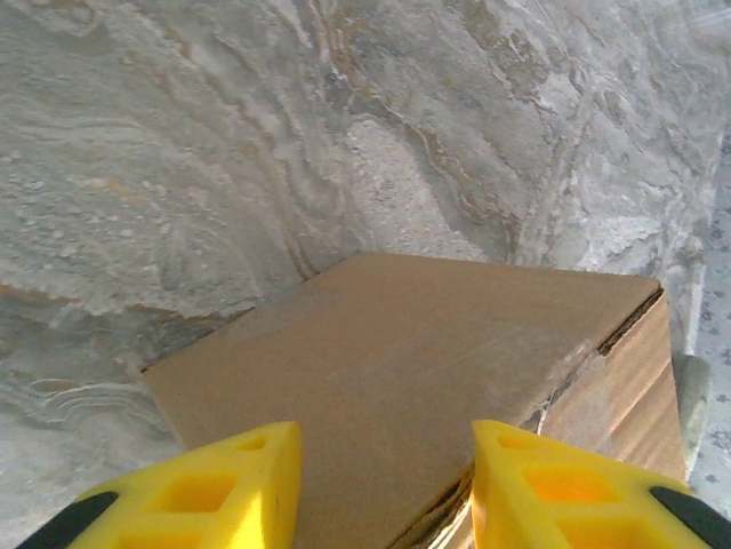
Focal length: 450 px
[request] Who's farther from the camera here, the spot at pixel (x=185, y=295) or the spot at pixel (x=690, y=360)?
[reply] The spot at pixel (x=690, y=360)
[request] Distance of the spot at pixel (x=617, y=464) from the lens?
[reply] 2.7 in
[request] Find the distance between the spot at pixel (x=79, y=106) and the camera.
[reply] 7.0 in
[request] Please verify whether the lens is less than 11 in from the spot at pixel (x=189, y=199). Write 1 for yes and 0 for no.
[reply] 1
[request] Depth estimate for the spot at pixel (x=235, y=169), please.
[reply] 8.5 in
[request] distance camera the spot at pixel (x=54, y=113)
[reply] 6.8 in
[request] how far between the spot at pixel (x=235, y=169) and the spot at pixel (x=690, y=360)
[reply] 21.9 in
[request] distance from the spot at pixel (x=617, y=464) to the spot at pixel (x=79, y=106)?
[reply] 8.4 in
